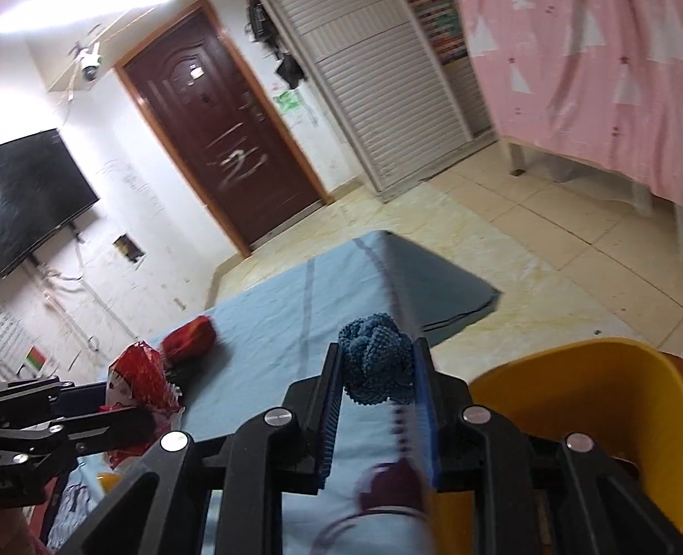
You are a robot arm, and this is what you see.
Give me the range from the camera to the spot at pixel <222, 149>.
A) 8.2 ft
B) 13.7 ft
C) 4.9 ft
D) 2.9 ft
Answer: A
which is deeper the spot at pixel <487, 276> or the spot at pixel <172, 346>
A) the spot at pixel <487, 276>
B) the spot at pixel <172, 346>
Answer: A
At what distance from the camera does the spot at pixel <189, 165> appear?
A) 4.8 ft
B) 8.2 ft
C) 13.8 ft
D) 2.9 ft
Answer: B
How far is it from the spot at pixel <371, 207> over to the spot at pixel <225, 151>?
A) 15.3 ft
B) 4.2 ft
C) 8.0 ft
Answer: B
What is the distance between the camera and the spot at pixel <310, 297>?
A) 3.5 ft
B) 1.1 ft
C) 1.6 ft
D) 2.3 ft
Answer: B
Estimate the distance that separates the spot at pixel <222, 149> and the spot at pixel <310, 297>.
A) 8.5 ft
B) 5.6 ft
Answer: A
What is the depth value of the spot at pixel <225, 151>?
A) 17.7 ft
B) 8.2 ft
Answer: B
